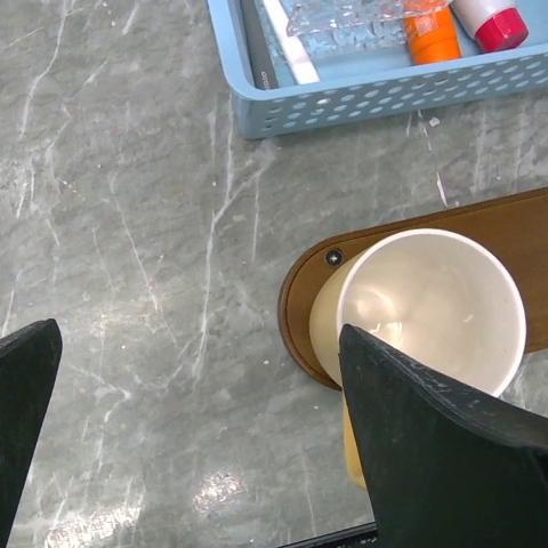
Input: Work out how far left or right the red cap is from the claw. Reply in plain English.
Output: Something like 7.6 inches right.
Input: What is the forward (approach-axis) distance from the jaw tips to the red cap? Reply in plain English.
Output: About 9.9 inches along the axis.
